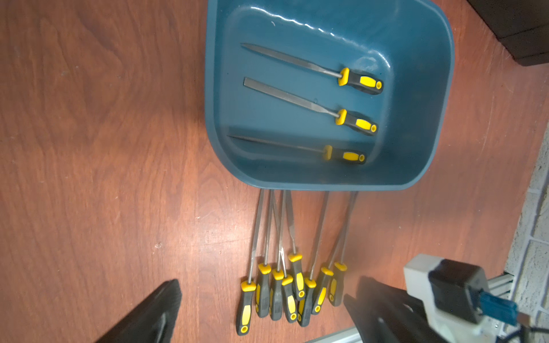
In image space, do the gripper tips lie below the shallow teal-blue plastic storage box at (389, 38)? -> yes
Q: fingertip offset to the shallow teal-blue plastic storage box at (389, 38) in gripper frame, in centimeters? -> right by 13.5, up by 11.9, forward by 19.7
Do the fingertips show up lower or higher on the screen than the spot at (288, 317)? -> higher
